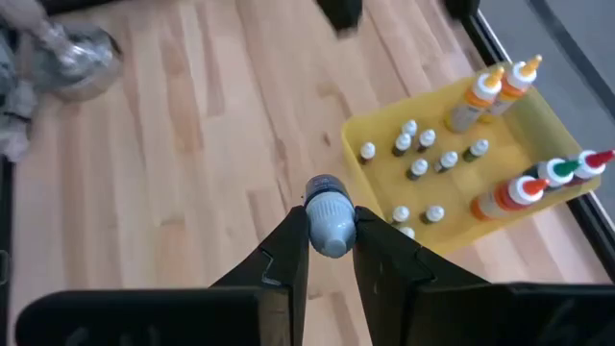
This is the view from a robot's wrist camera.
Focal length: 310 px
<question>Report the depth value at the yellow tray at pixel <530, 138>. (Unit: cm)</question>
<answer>42.9</answer>
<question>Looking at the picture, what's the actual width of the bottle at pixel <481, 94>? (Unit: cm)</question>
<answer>3.2</answer>
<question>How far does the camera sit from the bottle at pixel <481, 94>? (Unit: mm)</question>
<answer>368</answer>
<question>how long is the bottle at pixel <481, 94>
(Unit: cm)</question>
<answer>10.6</answer>
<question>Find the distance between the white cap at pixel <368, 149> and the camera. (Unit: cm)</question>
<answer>40.1</answer>
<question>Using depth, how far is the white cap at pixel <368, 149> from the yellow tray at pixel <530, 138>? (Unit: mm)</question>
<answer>234</answer>
